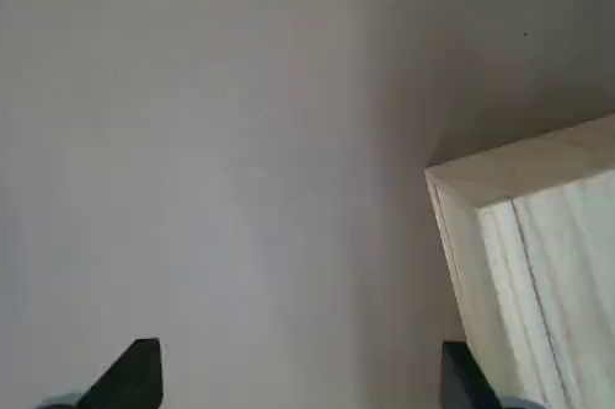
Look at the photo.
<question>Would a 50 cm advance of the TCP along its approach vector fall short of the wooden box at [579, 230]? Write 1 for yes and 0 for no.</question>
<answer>0</answer>
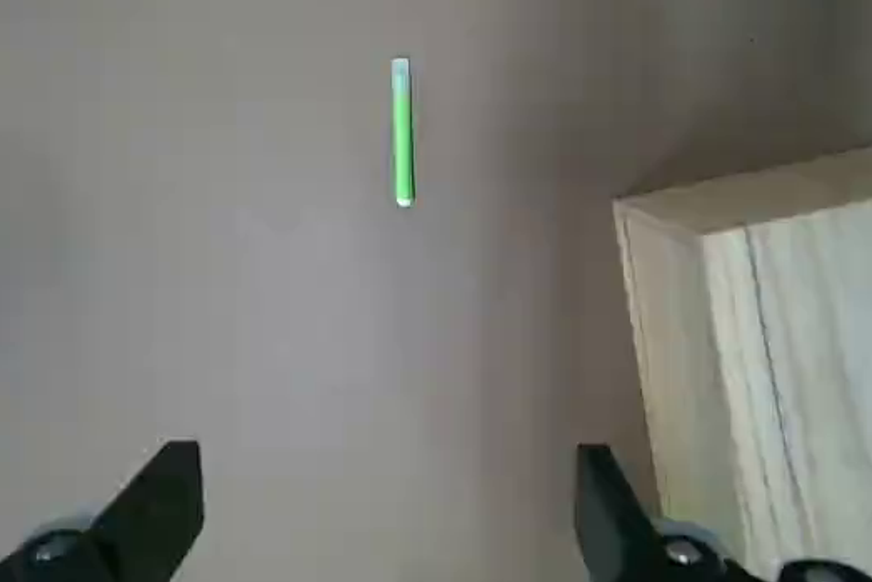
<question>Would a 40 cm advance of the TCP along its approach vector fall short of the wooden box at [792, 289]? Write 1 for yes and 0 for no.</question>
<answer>0</answer>
